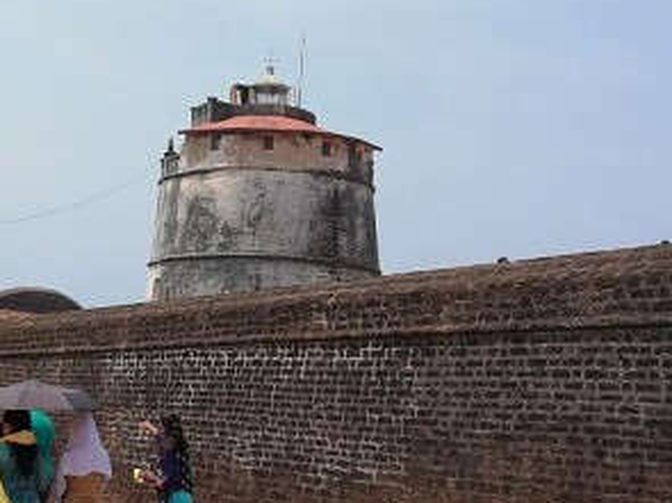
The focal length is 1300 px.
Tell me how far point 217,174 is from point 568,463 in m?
24.4

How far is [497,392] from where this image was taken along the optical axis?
9.97 meters

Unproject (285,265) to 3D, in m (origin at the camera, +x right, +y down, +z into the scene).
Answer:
(-1.25, 0.34, 32.24)

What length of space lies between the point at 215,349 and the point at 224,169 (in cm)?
1951

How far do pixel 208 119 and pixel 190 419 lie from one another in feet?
68.9

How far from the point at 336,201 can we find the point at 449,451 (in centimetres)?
2295

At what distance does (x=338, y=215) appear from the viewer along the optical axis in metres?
33.0

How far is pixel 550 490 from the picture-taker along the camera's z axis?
938 centimetres

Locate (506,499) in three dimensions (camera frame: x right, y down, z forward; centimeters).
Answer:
(125, 183, 972)

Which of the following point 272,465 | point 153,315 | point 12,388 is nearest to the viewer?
point 12,388

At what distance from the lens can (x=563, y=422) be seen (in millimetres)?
9375

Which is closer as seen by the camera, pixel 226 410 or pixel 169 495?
pixel 169 495

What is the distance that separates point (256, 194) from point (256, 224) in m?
0.74

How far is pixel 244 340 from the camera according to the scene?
43.5ft

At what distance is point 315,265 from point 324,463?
67.9ft

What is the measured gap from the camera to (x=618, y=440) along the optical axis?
29.3ft

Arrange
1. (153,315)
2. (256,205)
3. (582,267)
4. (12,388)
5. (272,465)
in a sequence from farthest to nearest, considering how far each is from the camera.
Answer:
(256,205)
(153,315)
(272,465)
(582,267)
(12,388)

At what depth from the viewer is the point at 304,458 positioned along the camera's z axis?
12.1 metres

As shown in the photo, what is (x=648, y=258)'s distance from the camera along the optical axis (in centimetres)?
921

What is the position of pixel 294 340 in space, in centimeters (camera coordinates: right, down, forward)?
(-40, 86, 1255)

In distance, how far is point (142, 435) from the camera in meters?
15.0

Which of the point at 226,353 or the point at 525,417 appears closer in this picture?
the point at 525,417

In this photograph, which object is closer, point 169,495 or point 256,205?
point 169,495
